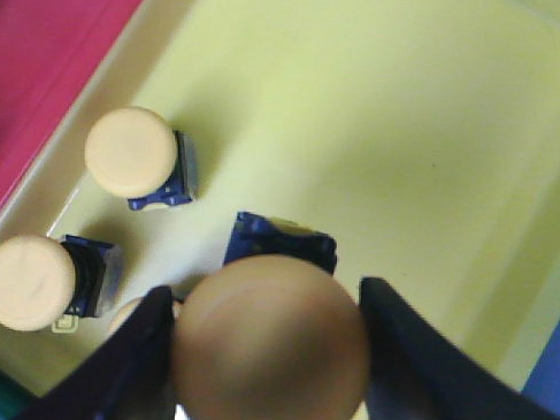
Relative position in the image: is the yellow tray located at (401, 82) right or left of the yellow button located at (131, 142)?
right
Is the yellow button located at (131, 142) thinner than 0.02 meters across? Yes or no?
no
